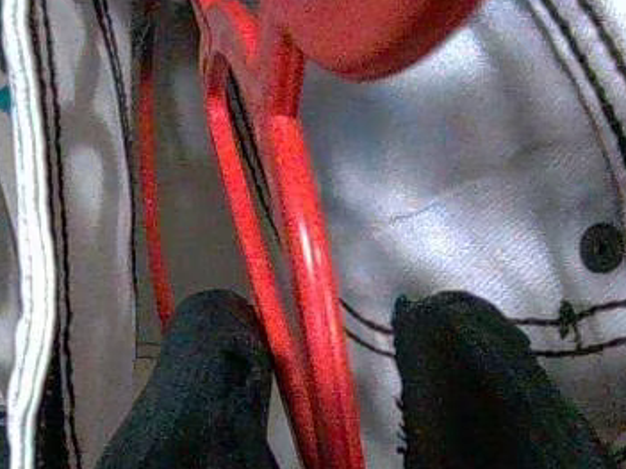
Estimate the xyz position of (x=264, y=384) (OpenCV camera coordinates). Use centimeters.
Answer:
(-0.6, 1.7, 8.2)

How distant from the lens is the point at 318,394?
0.253ft

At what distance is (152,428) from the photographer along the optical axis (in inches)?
2.66

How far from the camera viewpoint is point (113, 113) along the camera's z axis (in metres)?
0.114

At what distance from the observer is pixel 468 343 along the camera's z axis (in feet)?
0.254

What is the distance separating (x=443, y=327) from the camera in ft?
0.266

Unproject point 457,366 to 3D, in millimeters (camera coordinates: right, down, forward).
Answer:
(15, 14, 76)

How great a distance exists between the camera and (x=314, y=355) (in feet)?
0.250

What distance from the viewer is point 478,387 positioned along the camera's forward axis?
73 millimetres

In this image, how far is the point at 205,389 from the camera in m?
0.073

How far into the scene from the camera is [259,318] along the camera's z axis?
8.7cm

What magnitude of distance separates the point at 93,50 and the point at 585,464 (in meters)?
0.094

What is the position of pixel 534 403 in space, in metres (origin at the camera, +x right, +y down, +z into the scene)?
(0.021, 0.016, 0.070)
